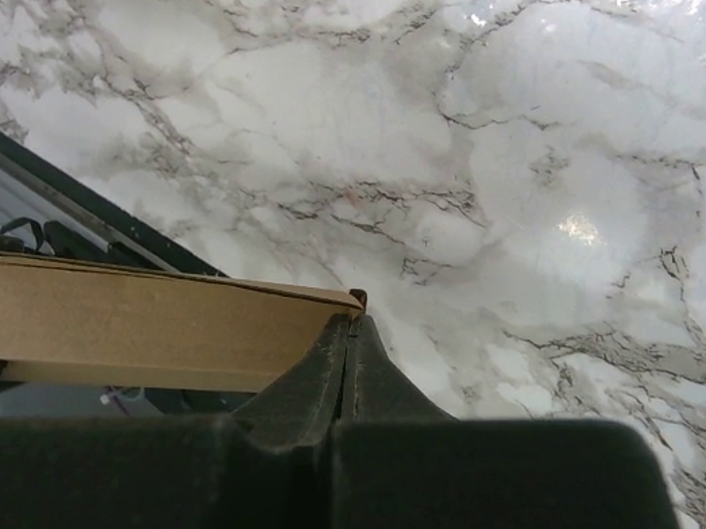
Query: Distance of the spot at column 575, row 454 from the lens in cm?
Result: Along the camera's viewing axis, the spot at column 575, row 454 is 3.2 centimetres out.
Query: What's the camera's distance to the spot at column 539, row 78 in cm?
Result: The spot at column 539, row 78 appears at a camera distance of 21.3 centimetres.
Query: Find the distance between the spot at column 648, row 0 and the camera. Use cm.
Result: The spot at column 648, row 0 has a depth from the camera of 18.4 centimetres.
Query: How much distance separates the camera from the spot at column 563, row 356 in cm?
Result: Along the camera's viewing axis, the spot at column 563, row 356 is 23.8 centimetres out.
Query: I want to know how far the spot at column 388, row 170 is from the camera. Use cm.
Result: Judging by eye, the spot at column 388, row 170 is 26.7 centimetres from the camera.
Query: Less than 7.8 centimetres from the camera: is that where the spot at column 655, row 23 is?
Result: no
